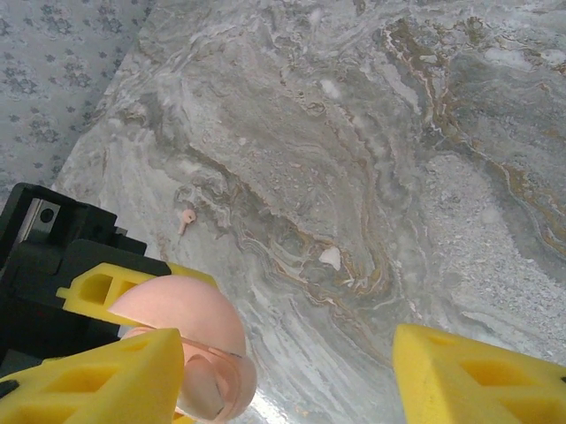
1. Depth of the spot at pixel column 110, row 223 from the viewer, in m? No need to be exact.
About 0.17 meters from the camera.
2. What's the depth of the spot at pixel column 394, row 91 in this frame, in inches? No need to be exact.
13 inches.
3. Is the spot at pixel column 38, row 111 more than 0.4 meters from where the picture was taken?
Yes
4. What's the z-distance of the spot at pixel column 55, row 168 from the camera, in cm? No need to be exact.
I'd estimate 64 centimeters.
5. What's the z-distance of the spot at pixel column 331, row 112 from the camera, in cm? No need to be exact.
35 centimeters or so.
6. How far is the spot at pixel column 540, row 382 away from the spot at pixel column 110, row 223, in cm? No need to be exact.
That's roughly 17 centimeters.
